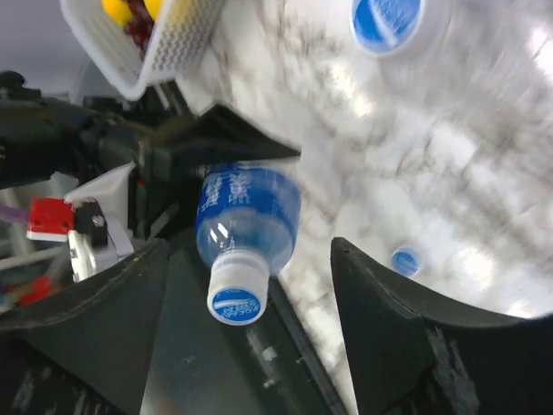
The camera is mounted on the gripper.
(1) Hey, the gripper's getting a bit close to the blue label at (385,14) — which way should it scoot sideways to line up?
Solution: Right
(2) Taking the cap at (240,271) as the fixed target, in which direction, right or left, must the blue label travel within the frame?
Solution: Left
(3) If the blue label were slid to the cap at (240,271), which way would it move in the image, down or up?
Solution: Down
